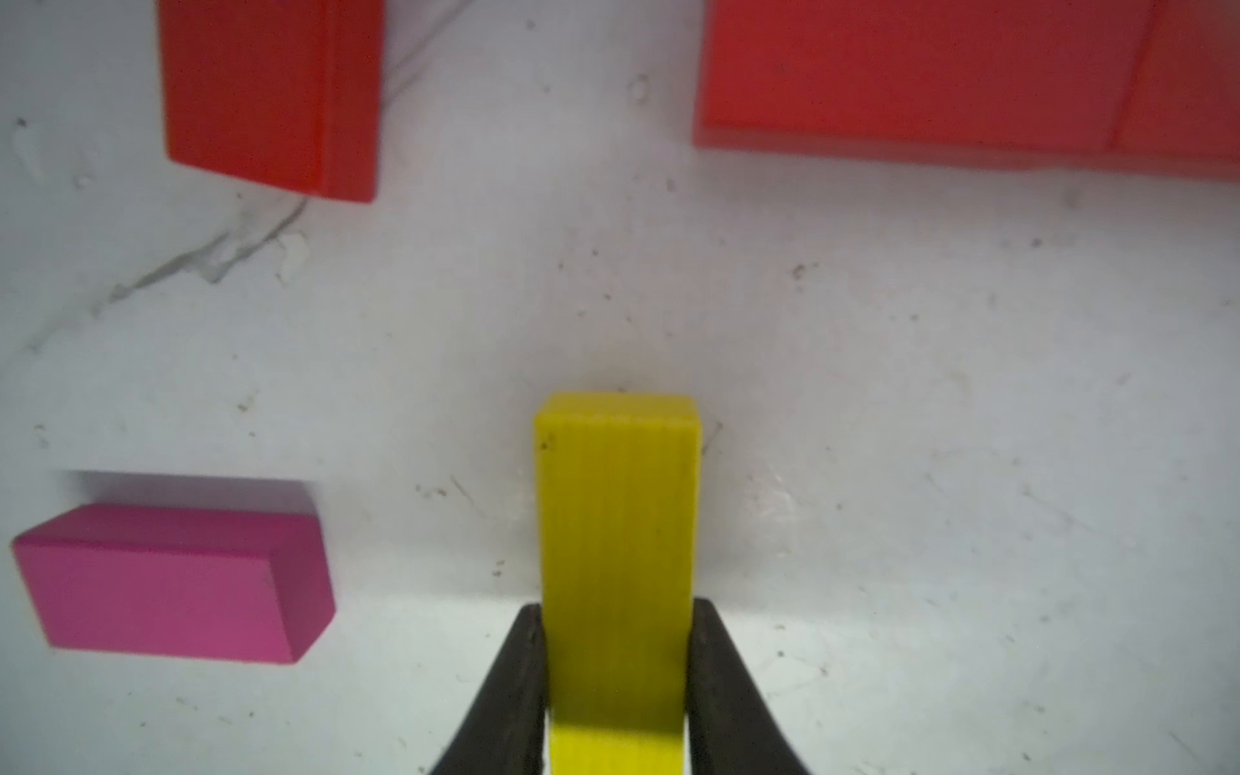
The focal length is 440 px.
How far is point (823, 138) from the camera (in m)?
0.068
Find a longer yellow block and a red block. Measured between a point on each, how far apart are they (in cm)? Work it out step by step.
Longer yellow block: pixel (617, 447), depth ≈ 7.3 cm
Red block: pixel (268, 68), depth ≈ 7.0 cm
Gap in the image plane ≈ 8.0 cm
Depth gap = 7.3 - 7.0 = 0.3 cm
Straight-line distance = √(gap in the image plane² + depth gap²) = √(8.0² + 0.3²) = 8.0 cm
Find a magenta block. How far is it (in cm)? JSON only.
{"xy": [174, 582], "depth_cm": 9.5}
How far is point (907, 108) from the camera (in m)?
0.064
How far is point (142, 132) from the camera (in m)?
0.086
